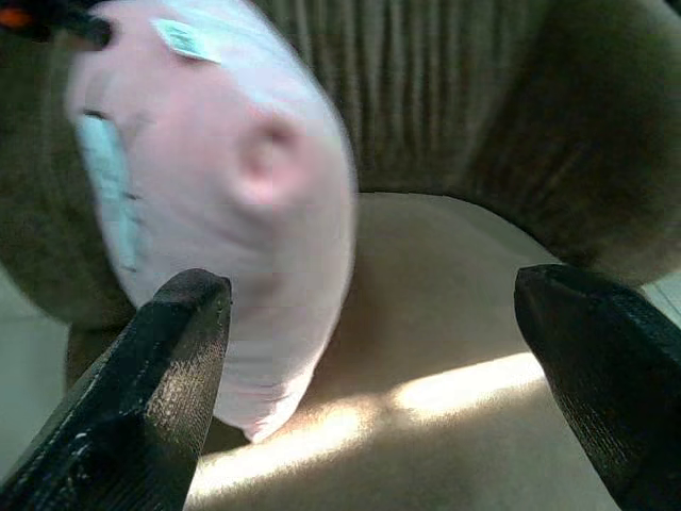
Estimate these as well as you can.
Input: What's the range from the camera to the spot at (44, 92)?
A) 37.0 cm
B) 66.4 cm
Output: A)
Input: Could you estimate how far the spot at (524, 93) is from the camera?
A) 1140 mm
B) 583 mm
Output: B)
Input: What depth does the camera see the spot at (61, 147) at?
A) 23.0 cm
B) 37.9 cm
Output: B)
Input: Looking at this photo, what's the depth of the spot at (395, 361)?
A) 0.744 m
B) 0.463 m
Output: B)
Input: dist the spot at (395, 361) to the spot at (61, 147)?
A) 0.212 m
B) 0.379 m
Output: B)
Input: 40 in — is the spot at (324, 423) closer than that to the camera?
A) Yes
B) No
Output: A)
